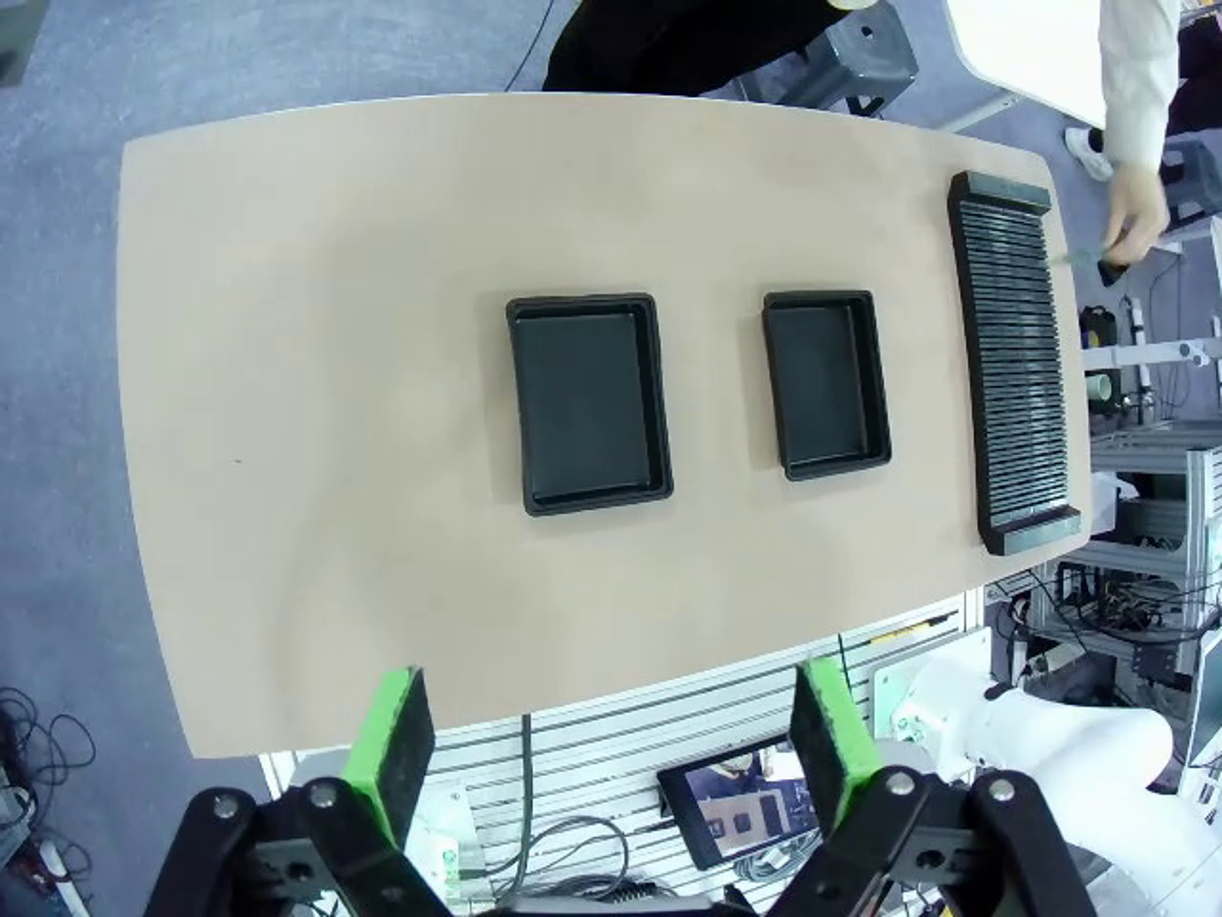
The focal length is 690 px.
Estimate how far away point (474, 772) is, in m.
0.752
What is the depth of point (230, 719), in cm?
54.5
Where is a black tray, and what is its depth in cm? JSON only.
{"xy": [587, 358], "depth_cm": 63.1}
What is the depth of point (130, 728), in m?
1.242
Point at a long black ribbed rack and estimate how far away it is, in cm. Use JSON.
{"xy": [1024, 511], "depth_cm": 78.7}
